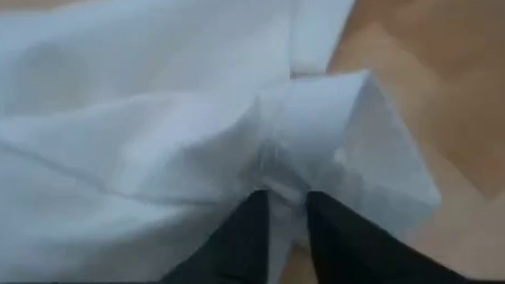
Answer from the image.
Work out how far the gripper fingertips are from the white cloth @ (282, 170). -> About 12 mm
